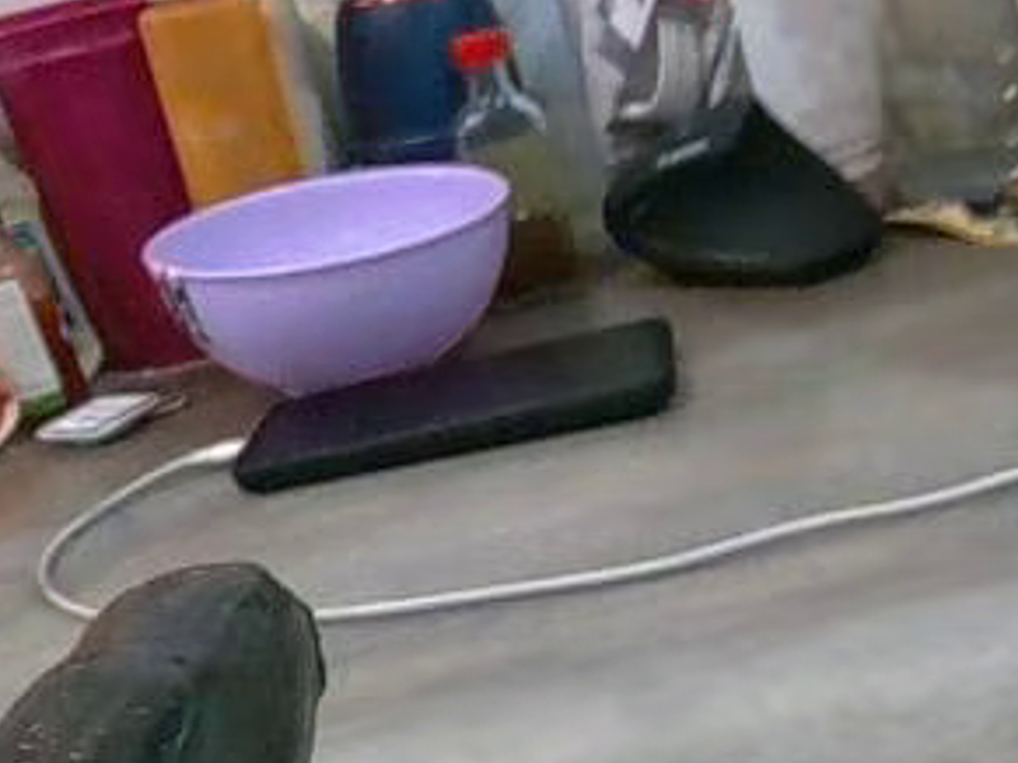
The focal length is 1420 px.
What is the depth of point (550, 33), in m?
0.613
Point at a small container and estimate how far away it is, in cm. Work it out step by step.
Location: (68, 68)
Opposite edges: (54, 6), (137, 364)
Apparent size = sqrt((137 - 54)^2 + (364 - 6)^2) = 367 px
Real size: about 15.2 cm
Distance = focal length * real size / apparent size = 1420 * 15.2 / 367 = 58.8 cm
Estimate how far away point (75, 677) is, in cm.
7.8
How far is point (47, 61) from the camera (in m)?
0.588
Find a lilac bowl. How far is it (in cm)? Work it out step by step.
Location: (348, 278)
Opposite edges: (184, 318), (507, 237)
Apparent size = sqrt((507 - 184)^2 + (318 - 237)^2) = 333 px
Real size: about 12.0 cm
Distance = focal length * real size / apparent size = 1420 * 12.0 / 333 = 51.2 cm
